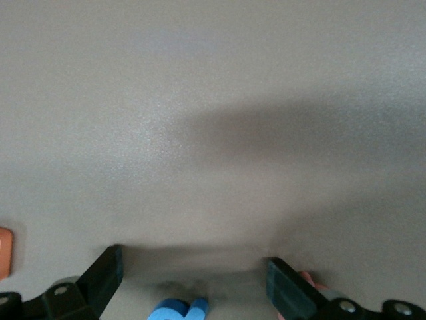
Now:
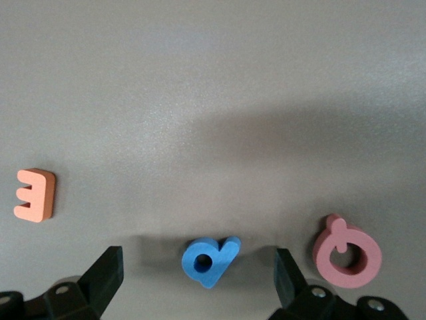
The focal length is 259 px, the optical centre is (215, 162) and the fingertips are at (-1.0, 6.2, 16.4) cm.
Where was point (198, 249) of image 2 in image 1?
[162, 314]
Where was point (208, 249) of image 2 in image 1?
[172, 314]
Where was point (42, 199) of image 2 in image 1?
out of view
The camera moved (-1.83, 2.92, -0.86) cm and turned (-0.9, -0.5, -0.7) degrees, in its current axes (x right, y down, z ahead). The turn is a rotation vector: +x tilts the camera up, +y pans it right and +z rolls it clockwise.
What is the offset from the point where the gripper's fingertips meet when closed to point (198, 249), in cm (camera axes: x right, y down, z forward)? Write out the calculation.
In image 1: (162, 314)
Lens distortion: small
Corrected for the turn = (162, 314) rotated by (0.9, 0.5, 0.7) degrees = (163, 308)
Disparity in y = 308 − 249 = 59 px
Pixels from centre = 308 − 162 = 146 px
Depth = (focal length × move down − pixels from centre × move ahead) / disparity = (259 × 2.92 − 146 × (-0.86)) / 59 = (756.28 − (-125.56)) / 59 = 881.84 / 59 = 14.9 cm
Right of the camera = (x − centre x) × depth / focal length = (198 − 215) × 14.9 / 259 = -1.0 cm
Down from the camera = (y − centre y) × depth / focal length = (249 − 162) × 14.9 / 259 = 5.0 cm
Offset = (right, down, depth) − fingertips = (-1.0, 5.0, 14.9) − (-1.0, 6.2, 16.4) = (0.0, -1.2, -1.5) cm
Would the fingertips close on that exact spot? maybe
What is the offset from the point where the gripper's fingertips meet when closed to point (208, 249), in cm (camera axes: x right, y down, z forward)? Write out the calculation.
In image 1: (172, 314)
Lens distortion: small
Corrected for the turn = (172, 314) rotated by (0.9, 0.5, 0.7) degrees = (173, 308)
Disparity in y = 308 − 249 = 59 px
Pixels from centre = 308 − 162 = 146 px
Depth = (focal length × move down − pixels from centre × move ahead) / disparity = (259 × 2.92 − 146 × (-0.86)) / 59 = (756.28 − (-125.56)) / 59 = 881.84 / 59 = 14.9 cm
Right of the camera = (x − centre x) × depth / focal length = (208 − 215) × 14.9 / 259 = -0.4 cm
Down from the camera = (y − centre y) × depth / focal length = (249 − 162) × 14.9 / 259 = 5.0 cm
Offset = (right, down, depth) − fingertips = (-0.4, 5.0, 14.9) − (-1.0, 6.2, 16.4) = (0.6, -1.2, -1.5) cm
Would the fingertips close on that exact spot? maybe
